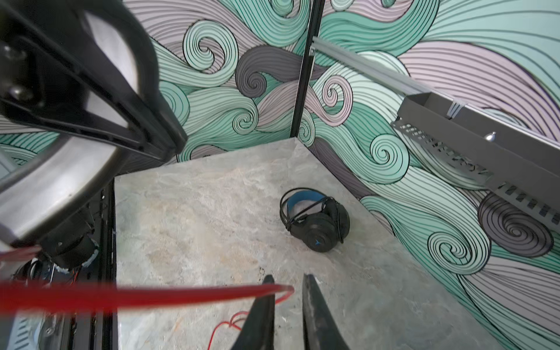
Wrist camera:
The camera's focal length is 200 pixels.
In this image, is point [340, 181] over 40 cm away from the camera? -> Yes
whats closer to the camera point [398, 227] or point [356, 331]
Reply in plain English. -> Comparing point [398, 227] with point [356, 331], the nearer to the camera is point [356, 331].
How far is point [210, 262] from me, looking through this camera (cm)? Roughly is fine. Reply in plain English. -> The camera's distance to point [210, 262] comes out to 49 cm.
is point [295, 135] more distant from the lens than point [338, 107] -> Yes
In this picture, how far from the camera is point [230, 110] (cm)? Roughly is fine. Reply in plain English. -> Looking through the camera, point [230, 110] is about 77 cm away.
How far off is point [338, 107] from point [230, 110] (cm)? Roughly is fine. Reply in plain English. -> The Euclidean distance from point [230, 110] to point [338, 107] measures 42 cm.
